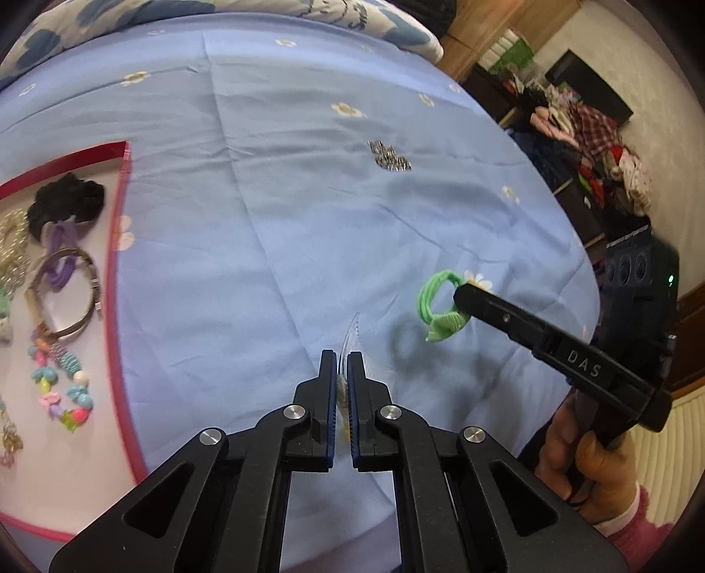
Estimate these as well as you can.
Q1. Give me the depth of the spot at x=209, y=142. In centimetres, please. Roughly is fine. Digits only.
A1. 22

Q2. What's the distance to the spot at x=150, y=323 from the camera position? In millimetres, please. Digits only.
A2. 138

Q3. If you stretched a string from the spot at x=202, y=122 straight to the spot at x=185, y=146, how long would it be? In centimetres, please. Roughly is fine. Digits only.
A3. 4

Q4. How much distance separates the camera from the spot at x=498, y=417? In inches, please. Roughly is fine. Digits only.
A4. 8

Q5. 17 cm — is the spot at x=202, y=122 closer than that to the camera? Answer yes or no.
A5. No.

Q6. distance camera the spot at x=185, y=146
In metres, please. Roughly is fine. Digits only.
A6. 0.20

